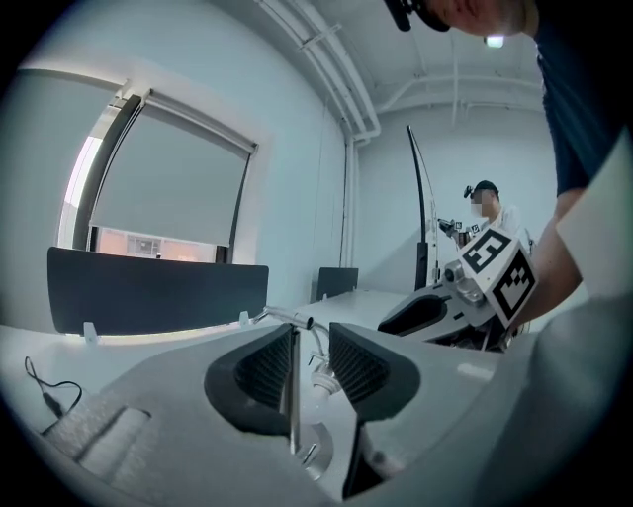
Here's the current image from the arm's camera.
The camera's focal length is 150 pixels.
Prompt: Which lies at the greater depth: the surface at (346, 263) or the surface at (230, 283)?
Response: the surface at (346, 263)

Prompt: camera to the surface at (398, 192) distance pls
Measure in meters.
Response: 1.60 m

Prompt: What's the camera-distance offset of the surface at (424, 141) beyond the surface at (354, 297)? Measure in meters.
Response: 0.20 m

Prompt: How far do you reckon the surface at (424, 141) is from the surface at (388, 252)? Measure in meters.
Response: 1.63 m

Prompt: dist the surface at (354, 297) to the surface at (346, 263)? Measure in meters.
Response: 0.42 m

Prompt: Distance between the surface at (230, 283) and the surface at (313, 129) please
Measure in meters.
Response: 1.40 m

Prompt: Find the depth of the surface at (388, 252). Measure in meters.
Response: 1.59 m

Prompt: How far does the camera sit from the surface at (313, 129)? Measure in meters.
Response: 1.12 m

